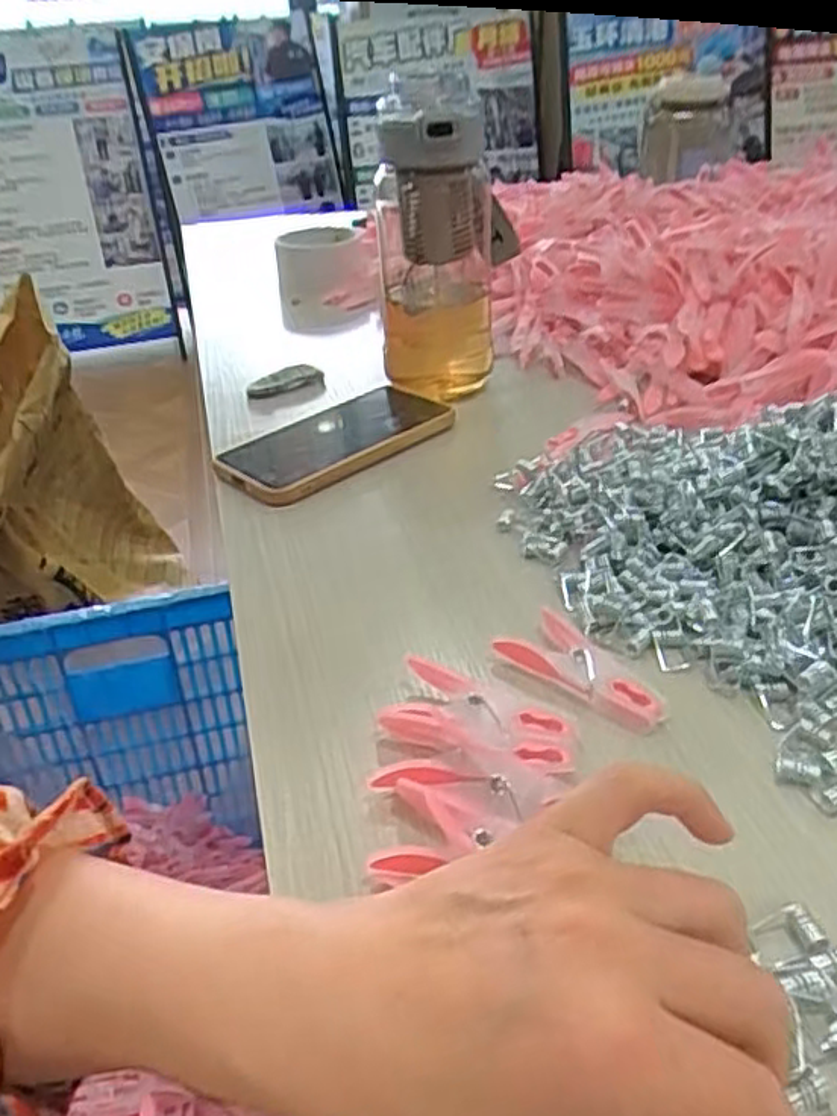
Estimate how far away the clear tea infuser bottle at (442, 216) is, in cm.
63.8
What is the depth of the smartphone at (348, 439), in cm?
59.2
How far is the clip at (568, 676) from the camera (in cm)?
37.9
